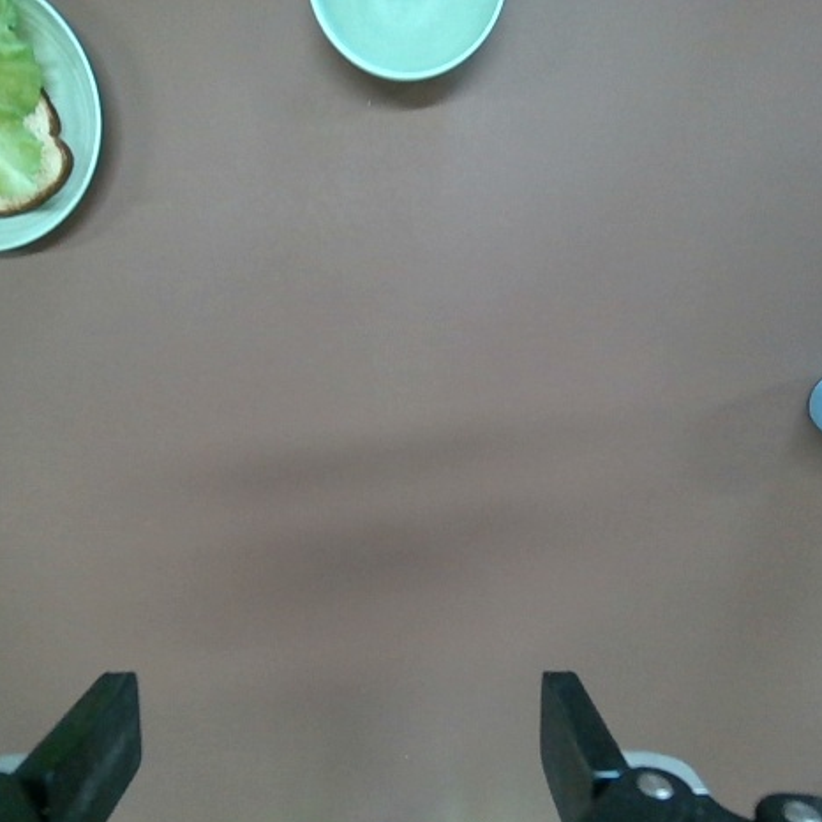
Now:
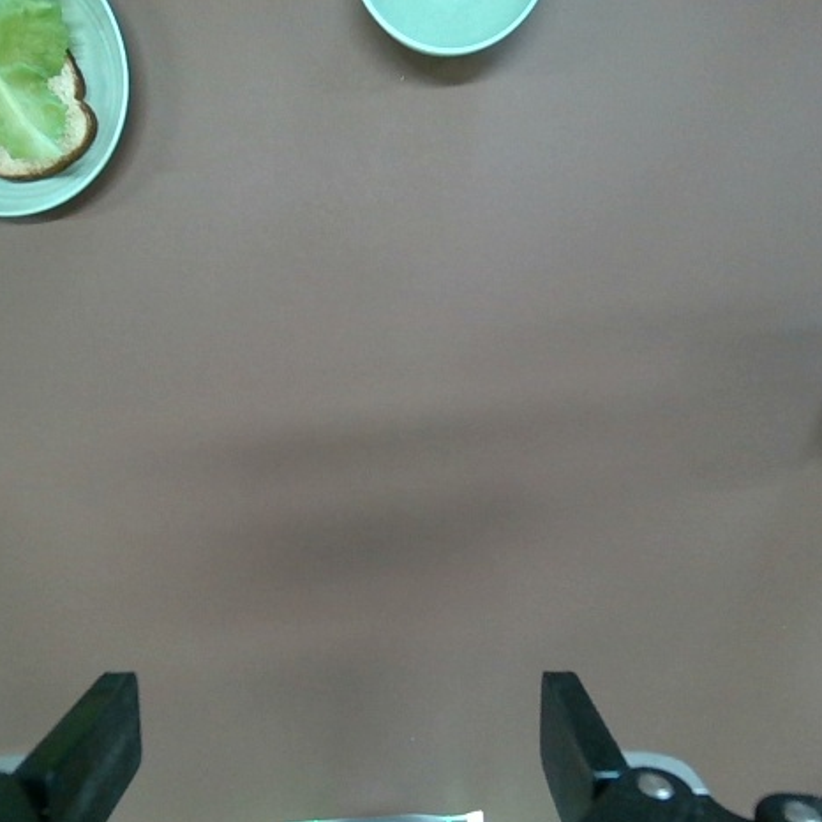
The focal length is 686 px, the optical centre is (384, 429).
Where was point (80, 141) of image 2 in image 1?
[56, 177]
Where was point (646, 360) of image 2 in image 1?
[622, 370]
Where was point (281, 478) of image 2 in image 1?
[265, 499]
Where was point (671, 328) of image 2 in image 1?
[645, 338]
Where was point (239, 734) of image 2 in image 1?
[233, 757]
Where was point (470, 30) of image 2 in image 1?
[432, 54]
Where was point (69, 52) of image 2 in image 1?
[43, 90]
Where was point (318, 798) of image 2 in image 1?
[314, 819]
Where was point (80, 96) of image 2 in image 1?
[55, 132]
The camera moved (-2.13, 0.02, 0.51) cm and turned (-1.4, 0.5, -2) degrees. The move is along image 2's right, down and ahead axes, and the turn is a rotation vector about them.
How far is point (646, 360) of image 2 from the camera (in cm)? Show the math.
Match in image 1: (622, 370)
Lens distortion: small
Without the rotation = (622, 370) rotated by (1.4, -0.5, 2) degrees = (618, 362)
Shift in x = 618 - 646 = -28 px
Pixels from centre = 618 - 384 = 234 px
Depth = (focal length * move right - pixels from centre * move ahead) / shift = (686 * (-2.13) - 234 * 0.51) / (-28) = (-1461.18 - 119.34) / (-28) = -1580.52 / (-28) = 56.4 cm
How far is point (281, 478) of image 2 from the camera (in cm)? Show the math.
Match in image 1: (265, 499)
Lens distortion: small
Without the rotation = (265, 499) rotated by (1.4, -0.5, 2) degrees = (257, 478)
Shift in x = 257 - 281 = -24 px
Pixels from centre = 257 - 384 = -127 px
Depth = (focal length * move right - pixels from centre * move ahead) / shift = (686 * (-2.13) - (-127) * 0.51) / (-24) = (-1461.18 - (-64.77)) / (-24) = -1396.41 / (-24) = 58.2 cm
